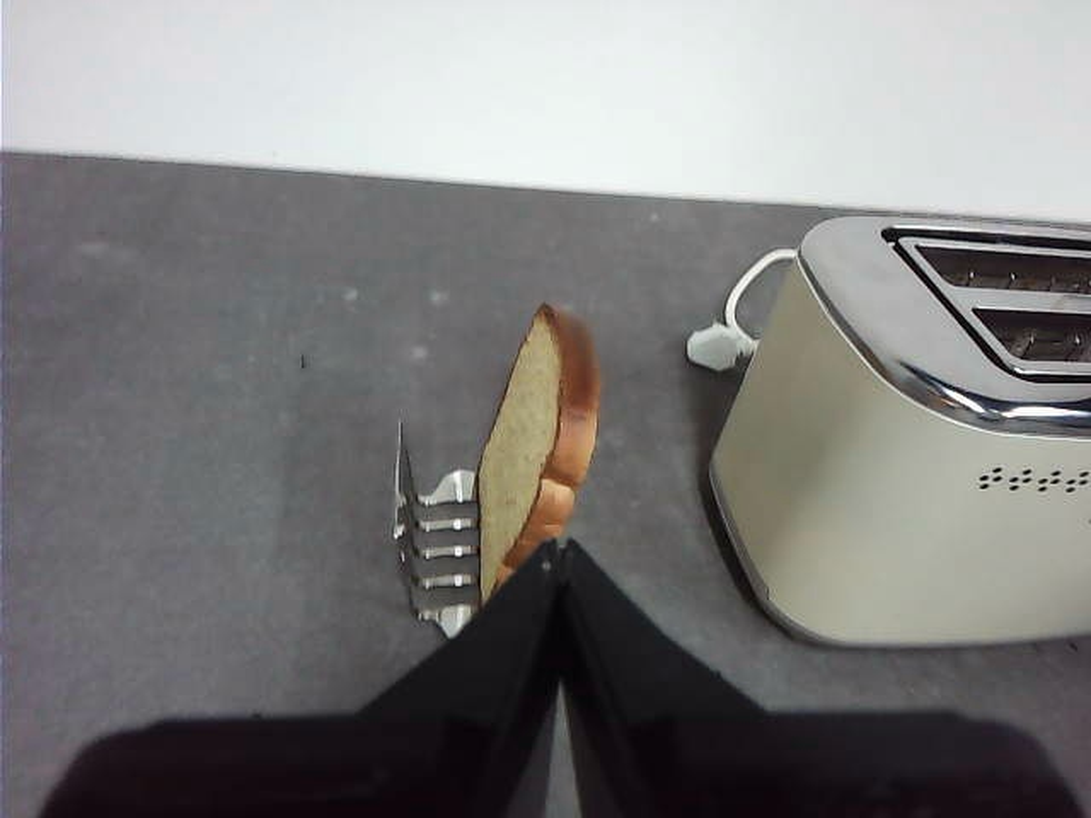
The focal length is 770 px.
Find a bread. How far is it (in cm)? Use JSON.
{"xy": [536, 445], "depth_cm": 34.3}
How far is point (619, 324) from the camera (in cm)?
60.3
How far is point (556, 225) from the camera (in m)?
0.703
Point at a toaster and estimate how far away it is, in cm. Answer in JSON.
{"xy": [870, 496], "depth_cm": 33.3}
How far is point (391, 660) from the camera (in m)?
0.369
